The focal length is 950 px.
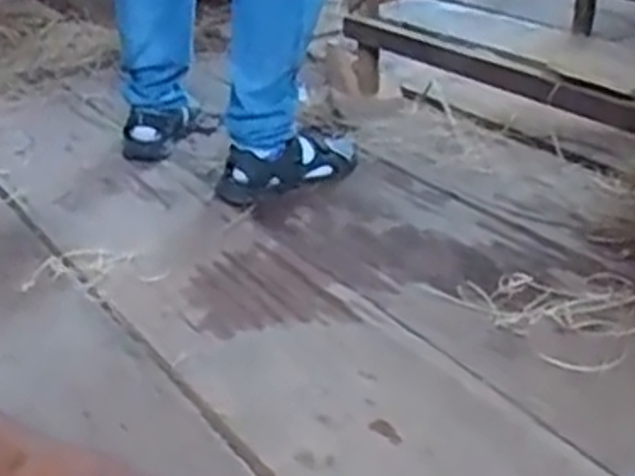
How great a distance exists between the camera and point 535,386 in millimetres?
1194

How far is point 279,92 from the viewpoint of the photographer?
5.228 ft

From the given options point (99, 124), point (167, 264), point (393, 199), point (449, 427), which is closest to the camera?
point (449, 427)

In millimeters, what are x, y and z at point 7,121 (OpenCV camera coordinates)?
(-670, -252, 2046)

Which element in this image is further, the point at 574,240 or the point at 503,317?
the point at 574,240

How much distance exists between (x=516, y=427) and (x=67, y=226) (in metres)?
0.870

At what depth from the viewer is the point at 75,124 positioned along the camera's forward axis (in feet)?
6.636

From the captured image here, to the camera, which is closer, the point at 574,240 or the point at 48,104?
the point at 574,240

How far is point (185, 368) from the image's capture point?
126.6 cm

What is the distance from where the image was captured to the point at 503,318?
1319 mm

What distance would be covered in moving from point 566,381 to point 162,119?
97.1 centimetres

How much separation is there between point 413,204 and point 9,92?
1156mm

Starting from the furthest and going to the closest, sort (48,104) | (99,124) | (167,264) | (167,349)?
(48,104)
(99,124)
(167,264)
(167,349)

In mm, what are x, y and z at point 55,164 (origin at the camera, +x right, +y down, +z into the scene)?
(-519, -146, 1875)

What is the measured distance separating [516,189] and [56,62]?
1.285 meters

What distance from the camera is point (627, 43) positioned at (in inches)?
90.06

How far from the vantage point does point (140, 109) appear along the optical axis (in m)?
1.832

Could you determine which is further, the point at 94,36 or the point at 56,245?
the point at 94,36

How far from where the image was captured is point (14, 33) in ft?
8.100

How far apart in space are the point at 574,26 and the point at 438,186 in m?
0.938

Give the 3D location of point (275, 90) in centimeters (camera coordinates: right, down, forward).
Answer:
(-7.0, -24.5, 159.4)

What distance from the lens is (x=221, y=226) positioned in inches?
63.34

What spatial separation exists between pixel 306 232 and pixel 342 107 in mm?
509
